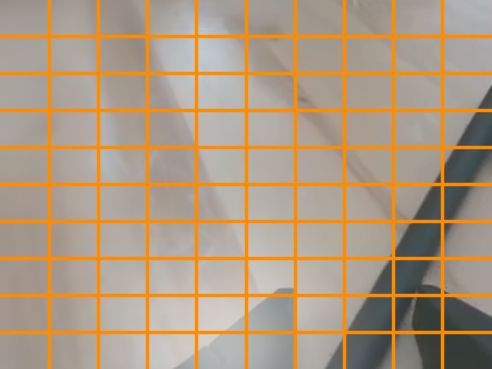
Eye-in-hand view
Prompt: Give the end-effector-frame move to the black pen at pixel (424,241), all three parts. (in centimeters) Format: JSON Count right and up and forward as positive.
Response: {"right_cm": 1.6, "up_cm": 1.5, "forward_cm": 0.4}

